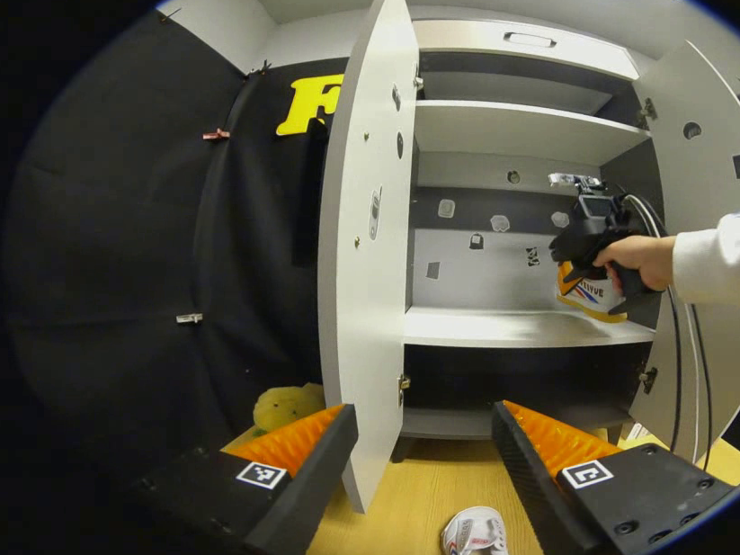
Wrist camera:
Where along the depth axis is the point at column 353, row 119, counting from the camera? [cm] 18 centimeters
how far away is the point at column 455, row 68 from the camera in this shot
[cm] 45 centimeters
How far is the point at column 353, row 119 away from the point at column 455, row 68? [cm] 51 centimeters
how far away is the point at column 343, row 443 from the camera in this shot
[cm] 13 centimeters
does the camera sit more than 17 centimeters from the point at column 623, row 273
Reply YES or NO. YES
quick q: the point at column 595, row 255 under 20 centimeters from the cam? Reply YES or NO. NO
